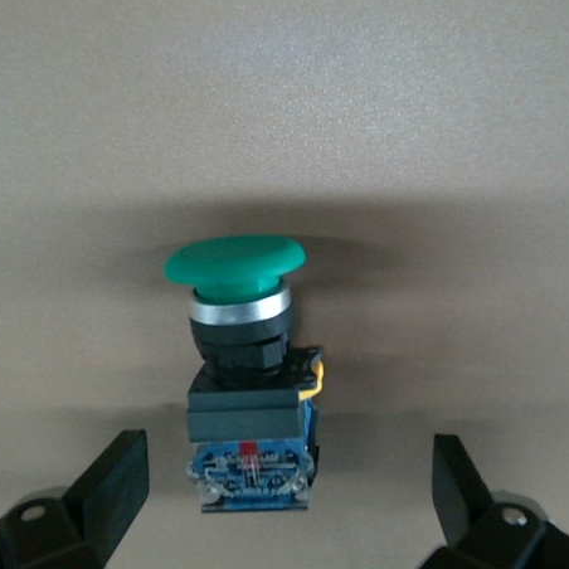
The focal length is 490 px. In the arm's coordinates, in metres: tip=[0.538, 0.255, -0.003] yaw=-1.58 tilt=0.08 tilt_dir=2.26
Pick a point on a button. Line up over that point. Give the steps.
Button: pixel (241, 382)
Where the gripper would land: (294, 446)
Offset right in the picture ≈ -0.012 m
Offset up in the picture ≈ 0.032 m
Picture right, in the arm's axes = (cos(yaw), sin(yaw)) = (cos(-1.58), sin(-1.58)) = (-0.009, -1.000)
Picture up, in the arm's axes = (-sin(yaw), cos(yaw)) = (1.000, -0.009)
Move = offset right × picture right + offset up × picture up = -0.012 × (-0.009, -1.000) + 0.032 × (1.000, -0.009) = (0.032, 0.012) m
Goal = tip + move = (0.538, 0.255) + (0.032, 0.012) = (0.570, 0.267) m
Length of the move = √(0.032² + 0.012²) = 0.034 m
Lined up to begin with (within 0.02 m)? 0.034 ≥ 0.02, so no
